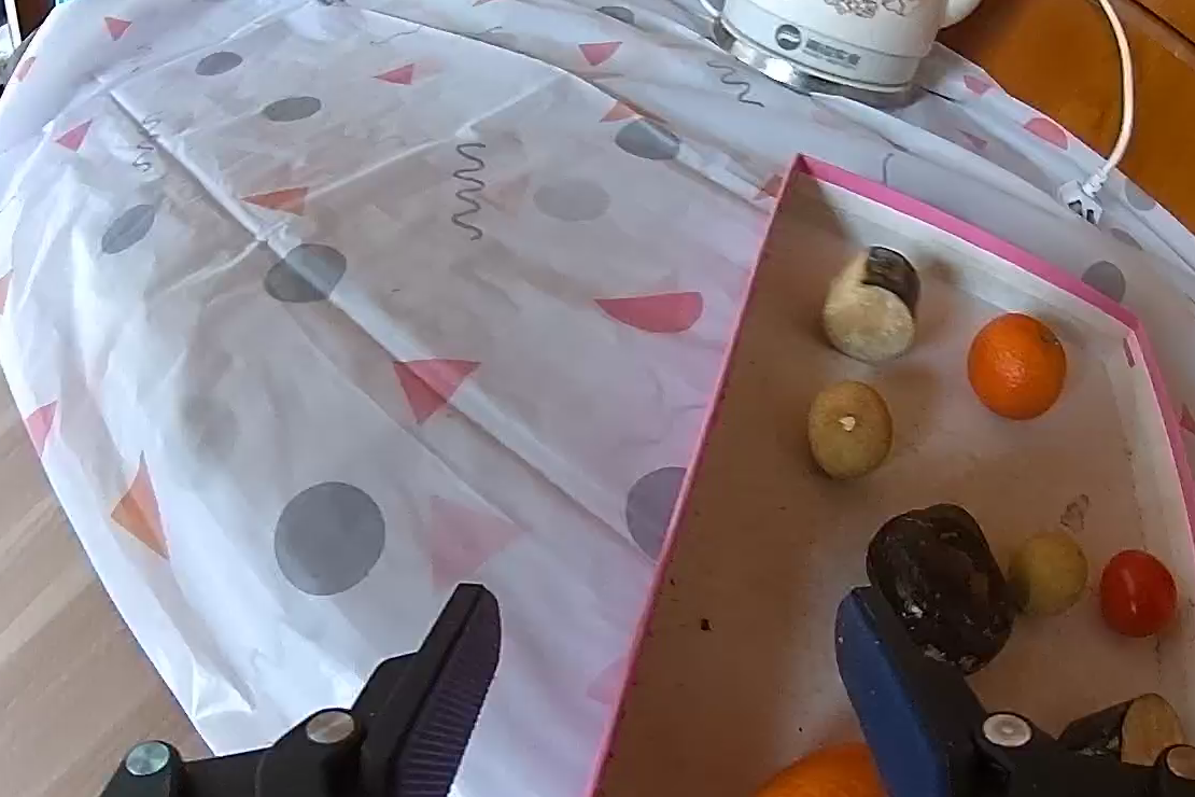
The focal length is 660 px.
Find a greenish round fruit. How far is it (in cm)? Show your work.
Location: (849, 429)
Edges: (838, 382), (861, 477)
Size in pixels = √((861 − 838)² + (477 − 382)²) = 98 px
Actual size ≈ 2.9 cm
Depth = focal length × actual size ÷ size in pixels = 660 × 2.9 ÷ 98 = 19.5 cm
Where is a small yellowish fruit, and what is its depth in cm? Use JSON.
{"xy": [1046, 573], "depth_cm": 16.9}
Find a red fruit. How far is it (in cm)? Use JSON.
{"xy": [1138, 591], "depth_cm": 17.2}
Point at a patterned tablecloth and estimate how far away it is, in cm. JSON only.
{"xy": [325, 275], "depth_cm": 20.5}
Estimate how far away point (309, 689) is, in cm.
13.8
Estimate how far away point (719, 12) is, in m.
0.421
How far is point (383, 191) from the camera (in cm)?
24.1
